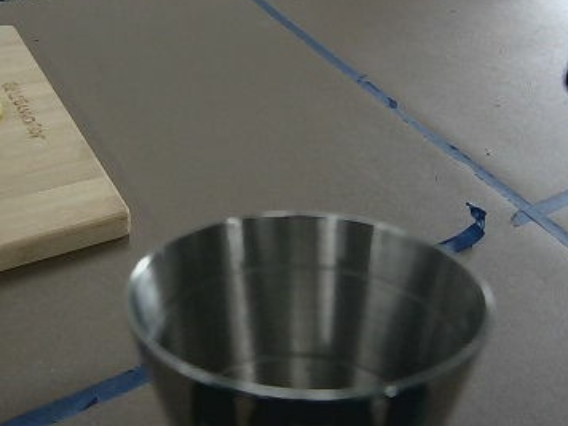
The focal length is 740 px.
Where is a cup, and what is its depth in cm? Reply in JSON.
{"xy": [310, 343], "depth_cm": 17.1}
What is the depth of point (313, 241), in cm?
17.0
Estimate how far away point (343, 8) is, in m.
0.70
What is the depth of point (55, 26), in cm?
61.1
